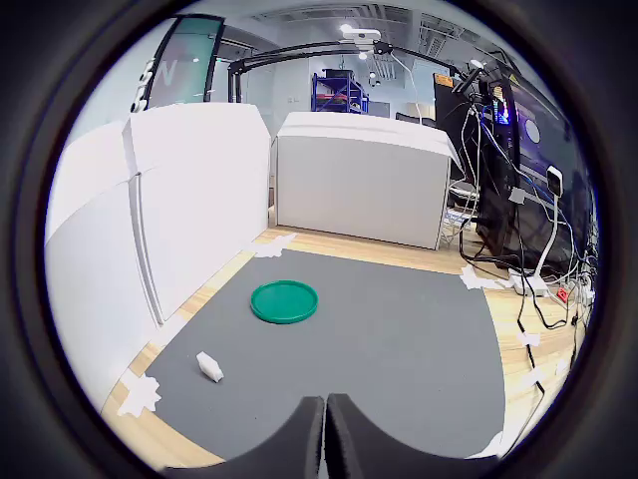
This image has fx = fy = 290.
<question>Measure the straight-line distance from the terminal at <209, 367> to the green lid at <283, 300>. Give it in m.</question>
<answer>I get 0.154 meters.</answer>
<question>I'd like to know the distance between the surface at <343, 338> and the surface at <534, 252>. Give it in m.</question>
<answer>Looks like 0.452 meters.</answer>
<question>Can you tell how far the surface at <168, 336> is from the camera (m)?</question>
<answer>It's 0.272 meters away.</answer>
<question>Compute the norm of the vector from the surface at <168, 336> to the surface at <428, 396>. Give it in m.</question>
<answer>Roughly 0.296 meters in a straight line.</answer>
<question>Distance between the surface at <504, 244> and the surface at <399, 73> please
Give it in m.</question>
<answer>About 5.284 meters.</answer>
